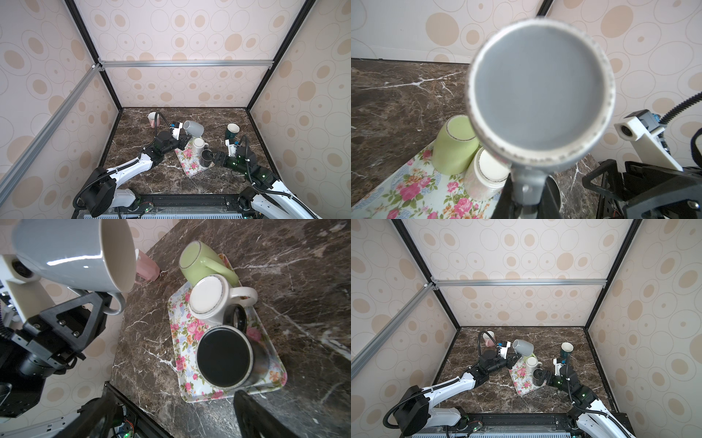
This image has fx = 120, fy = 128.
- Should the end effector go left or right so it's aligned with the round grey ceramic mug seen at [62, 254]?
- Left
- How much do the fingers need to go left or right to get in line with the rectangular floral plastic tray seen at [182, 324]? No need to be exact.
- Right by 1 inch
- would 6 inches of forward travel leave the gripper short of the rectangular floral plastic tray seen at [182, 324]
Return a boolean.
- True
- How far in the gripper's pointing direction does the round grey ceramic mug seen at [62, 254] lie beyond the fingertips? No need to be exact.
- 3 inches
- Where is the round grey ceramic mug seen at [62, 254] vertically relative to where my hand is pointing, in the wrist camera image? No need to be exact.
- Up by 4 inches
